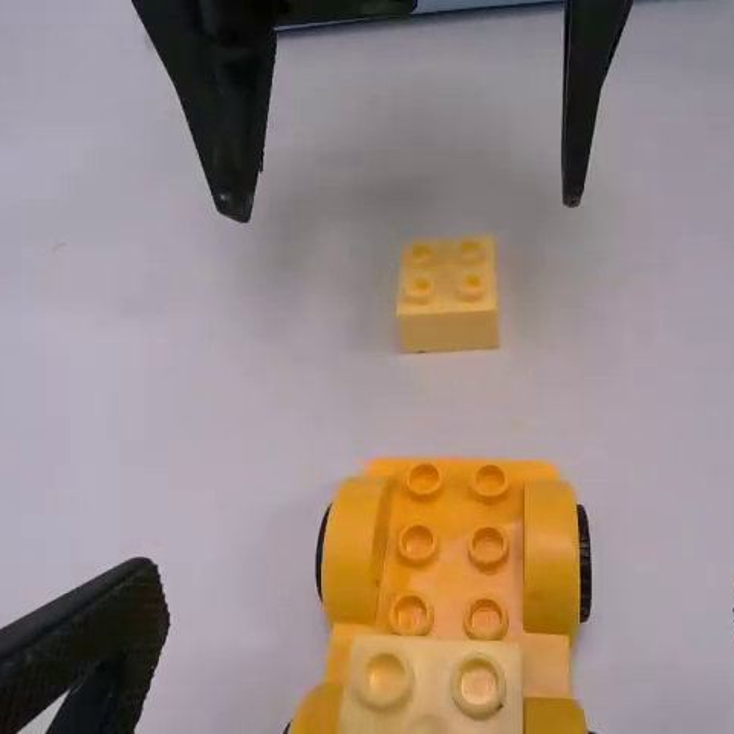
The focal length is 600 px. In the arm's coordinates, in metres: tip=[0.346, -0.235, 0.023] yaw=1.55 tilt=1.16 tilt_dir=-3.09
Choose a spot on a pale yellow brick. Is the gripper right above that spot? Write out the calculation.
Pale yellow brick: at (430, 691)
Going straight down, the gripper lands at: (470, 630)
Error right in the image ≈ -0.007 m
Error up in the image ≈ -0.010 m
Image right, in the arm's axes = (cos(yaw), sin(yaw)) = (cos(1.55), sin(1.55)) = (0.021, 1.000)
Image up, in the arm's axes = (-sin(yaw), cos(yaw)) = (-1.000, 0.021)
Move = error right × image right + error up × image up = -0.007 × (0.021, 1.000) + (-0.010) × (-1.000, 0.021) = (0.010, -0.007) m
New position = tip + move = (0.346, -0.235) + (0.010, -0.007) = (0.356, -0.242) m
Distance to move = √(0.010² + (-0.007)²) = 0.012 m
Lined up (within 0.02 m)? 0.012 < 0.02, so yes
